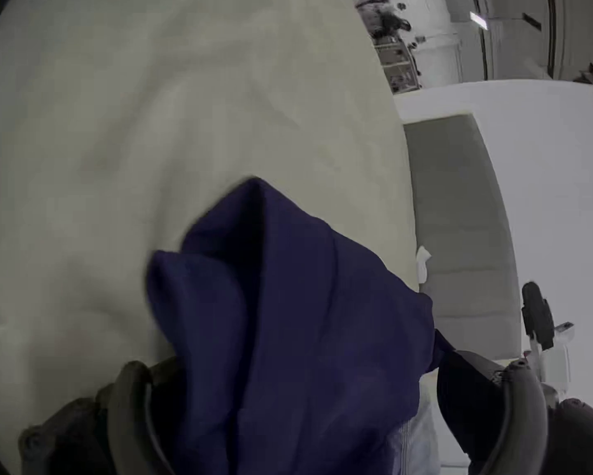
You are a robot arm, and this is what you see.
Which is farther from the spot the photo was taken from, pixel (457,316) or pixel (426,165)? pixel (426,165)
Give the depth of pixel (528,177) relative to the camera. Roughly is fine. roughly 0.67 m
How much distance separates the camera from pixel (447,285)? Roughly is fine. roughly 0.68 m
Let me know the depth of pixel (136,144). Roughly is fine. roughly 0.08 m
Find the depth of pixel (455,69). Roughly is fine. roughly 6.59 m
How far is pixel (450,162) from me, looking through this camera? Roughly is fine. roughly 0.82 m
